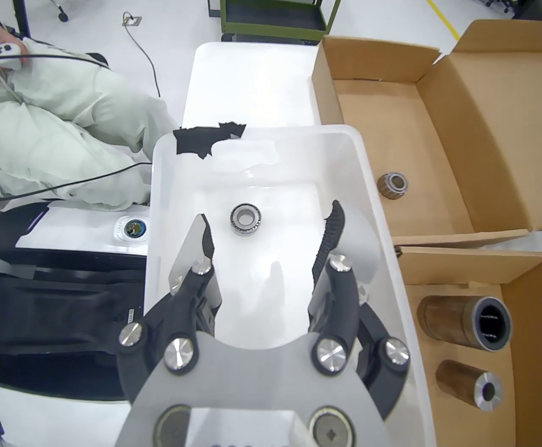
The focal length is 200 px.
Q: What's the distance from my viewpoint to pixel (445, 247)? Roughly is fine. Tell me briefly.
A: It's about 19 centimeters away.
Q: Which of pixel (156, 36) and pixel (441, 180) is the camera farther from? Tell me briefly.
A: That's pixel (156, 36).
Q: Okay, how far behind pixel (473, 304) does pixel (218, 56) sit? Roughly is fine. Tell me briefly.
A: Around 19 centimeters, I think.
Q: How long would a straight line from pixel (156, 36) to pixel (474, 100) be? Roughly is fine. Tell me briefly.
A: I'd say 172 centimeters.
